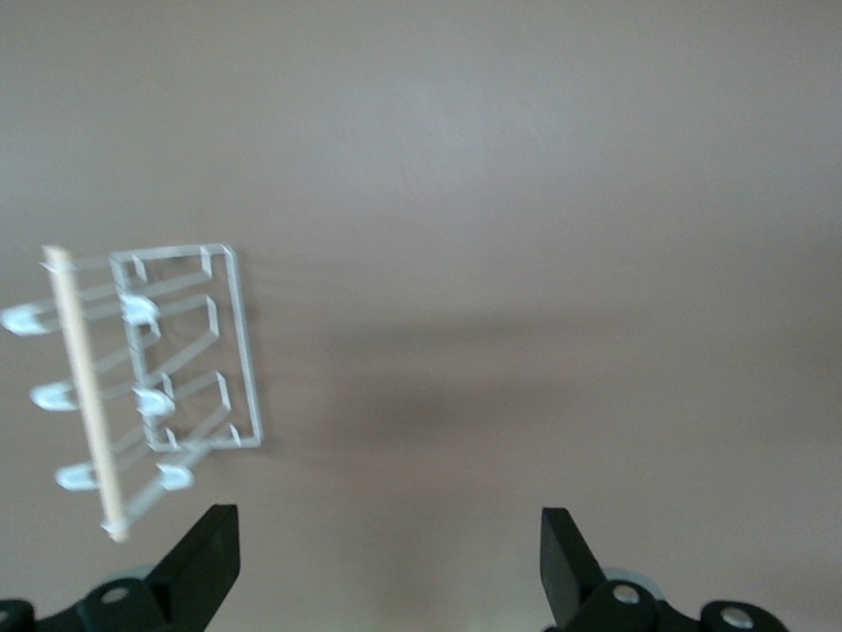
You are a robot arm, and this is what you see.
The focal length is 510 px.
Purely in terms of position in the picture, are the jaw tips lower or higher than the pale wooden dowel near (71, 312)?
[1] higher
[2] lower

2

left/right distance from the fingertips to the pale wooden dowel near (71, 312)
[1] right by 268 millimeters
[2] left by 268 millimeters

2

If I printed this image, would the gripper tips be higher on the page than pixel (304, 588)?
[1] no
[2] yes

2

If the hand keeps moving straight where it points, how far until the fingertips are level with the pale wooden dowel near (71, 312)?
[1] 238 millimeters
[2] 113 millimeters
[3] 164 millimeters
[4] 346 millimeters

1

